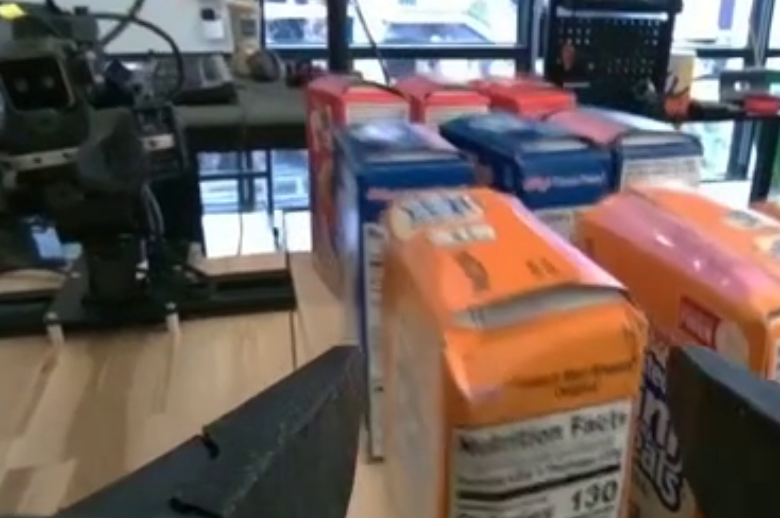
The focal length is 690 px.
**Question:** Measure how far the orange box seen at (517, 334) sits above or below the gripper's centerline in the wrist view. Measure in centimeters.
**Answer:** Up: 0.5cm.

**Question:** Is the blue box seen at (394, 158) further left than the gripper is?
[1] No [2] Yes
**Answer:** 2

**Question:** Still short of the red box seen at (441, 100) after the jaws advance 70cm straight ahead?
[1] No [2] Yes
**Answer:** 1

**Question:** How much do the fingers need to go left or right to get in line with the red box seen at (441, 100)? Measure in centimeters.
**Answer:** Left: 1.9cm.

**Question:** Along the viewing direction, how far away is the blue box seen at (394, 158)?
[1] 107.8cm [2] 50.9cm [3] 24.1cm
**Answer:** 3

